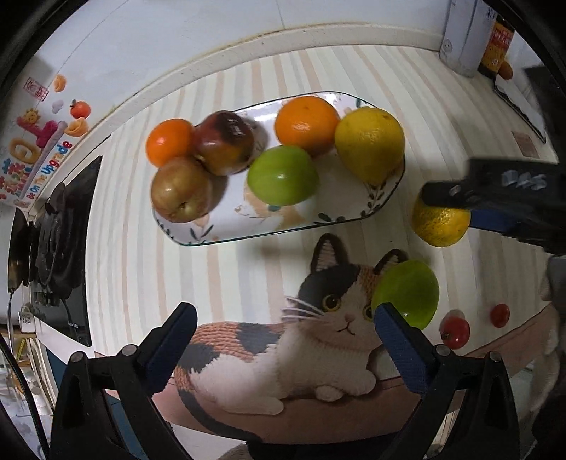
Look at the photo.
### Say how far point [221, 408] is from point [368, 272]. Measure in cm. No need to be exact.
22

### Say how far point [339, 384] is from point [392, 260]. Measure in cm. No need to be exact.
13

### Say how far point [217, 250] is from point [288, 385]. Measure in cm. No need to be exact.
16

